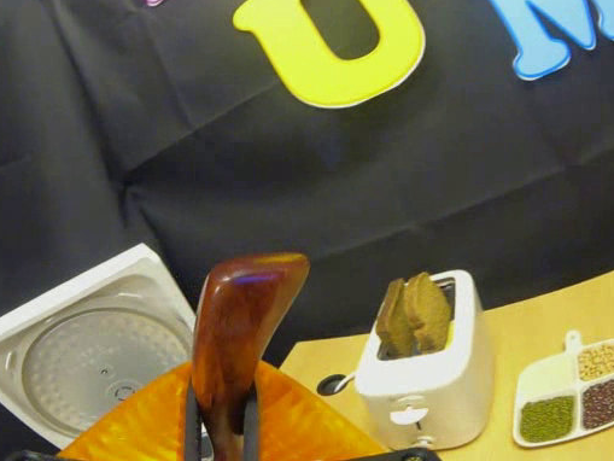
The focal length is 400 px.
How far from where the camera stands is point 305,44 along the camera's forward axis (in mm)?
639

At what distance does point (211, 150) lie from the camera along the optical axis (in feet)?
2.641

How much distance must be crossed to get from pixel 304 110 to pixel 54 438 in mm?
705

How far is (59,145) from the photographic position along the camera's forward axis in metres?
0.893

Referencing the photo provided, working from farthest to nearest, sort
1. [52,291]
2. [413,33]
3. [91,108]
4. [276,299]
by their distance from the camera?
[91,108] → [413,33] → [52,291] → [276,299]

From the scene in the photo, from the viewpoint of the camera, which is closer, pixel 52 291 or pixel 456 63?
pixel 52 291

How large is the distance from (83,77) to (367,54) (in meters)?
0.754

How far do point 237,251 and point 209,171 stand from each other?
0.218 metres

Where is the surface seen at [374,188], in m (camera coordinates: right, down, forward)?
(0.131, -0.087, 0.733)

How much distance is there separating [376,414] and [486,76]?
1.948ft

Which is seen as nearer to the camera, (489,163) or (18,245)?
(489,163)

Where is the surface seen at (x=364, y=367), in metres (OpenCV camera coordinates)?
(0.073, 0.176, 0.419)

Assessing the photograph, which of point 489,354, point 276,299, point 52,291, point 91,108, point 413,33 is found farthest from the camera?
point 91,108

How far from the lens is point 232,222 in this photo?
0.866 meters

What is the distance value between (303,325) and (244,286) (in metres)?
0.862

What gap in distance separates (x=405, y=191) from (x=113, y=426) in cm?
68.4

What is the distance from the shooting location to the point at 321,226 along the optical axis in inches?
31.60

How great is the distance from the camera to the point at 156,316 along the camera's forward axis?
362 millimetres

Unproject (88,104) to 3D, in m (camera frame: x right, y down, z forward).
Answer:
(-0.581, -0.388, 0.882)

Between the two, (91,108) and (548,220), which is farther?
(91,108)

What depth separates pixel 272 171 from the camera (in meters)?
0.784

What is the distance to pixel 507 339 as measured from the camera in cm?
54.0

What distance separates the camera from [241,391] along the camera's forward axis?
0.110m
